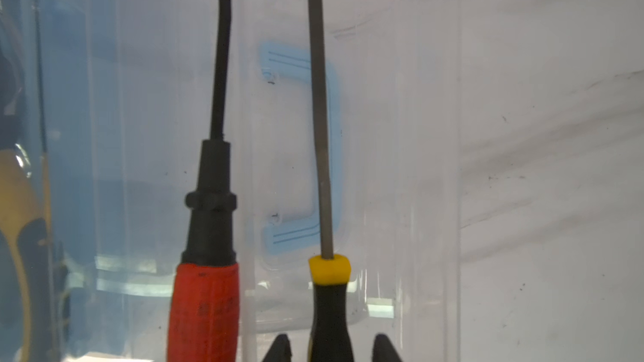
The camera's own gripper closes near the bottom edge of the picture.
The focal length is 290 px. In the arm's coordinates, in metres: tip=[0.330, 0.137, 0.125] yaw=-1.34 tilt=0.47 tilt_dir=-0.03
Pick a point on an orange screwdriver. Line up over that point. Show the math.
Orange screwdriver: pixel (201, 333)
Spot straight below the gripper: (325, 354)
Error right in the image ≈ -0.036 m
Error up in the image ≈ 0.015 m
Image right, in the arm's axes = (cos(yaw), sin(yaw)) = (cos(-1.34), sin(-1.34)) = (0.229, -0.973)
Image up, in the arm's axes = (-sin(yaw), cos(yaw)) = (0.973, 0.229)
Move = error right · image right + error up · image up = -0.036 · (0.229, -0.973) + 0.015 · (0.973, 0.229) = (0.006, 0.038) m
New position = tip + move = (0.330, 0.137) + (0.006, 0.038) = (0.336, 0.175) m
Length of the move = √(0.006² + 0.038²) = 0.038 m
Lined up before moving (within 0.02 m)? 0.038 ≥ 0.02, so no
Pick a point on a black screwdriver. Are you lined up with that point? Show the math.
Black screwdriver: pixel (332, 303)
Spot straight below the gripper: (325, 354)
Error right in the image ≈ 0.000 m
Error up in the image ≈ 0.019 m
Image right, in the arm's axes = (cos(yaw), sin(yaw)) = (cos(-1.34), sin(-1.34)) = (0.229, -0.973)
Image up, in the arm's axes = (-sin(yaw), cos(yaw)) = (0.973, 0.229)
Move = error right · image right + error up · image up = 0.000 · (0.229, -0.973) + 0.019 · (0.973, 0.229) = (0.018, 0.004) m
New position = tip + move = (0.330, 0.137) + (0.018, 0.004) = (0.348, 0.141) m
Length of the move = √(0.018² + 0.004²) = 0.018 m
Lined up (within 0.02 m)? 0.018 < 0.02, so yes
